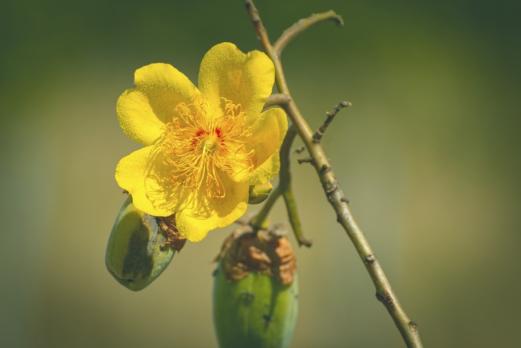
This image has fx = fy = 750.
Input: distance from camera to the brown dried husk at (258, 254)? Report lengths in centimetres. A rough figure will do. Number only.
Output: 48
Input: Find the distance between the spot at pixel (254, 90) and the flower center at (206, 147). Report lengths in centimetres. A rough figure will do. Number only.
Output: 5
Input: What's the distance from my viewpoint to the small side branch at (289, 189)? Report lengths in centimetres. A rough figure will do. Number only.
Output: 45
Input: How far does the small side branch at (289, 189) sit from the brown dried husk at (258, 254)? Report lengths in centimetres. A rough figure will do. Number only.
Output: 6
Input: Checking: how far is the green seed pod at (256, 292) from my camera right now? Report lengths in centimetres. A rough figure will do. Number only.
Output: 47
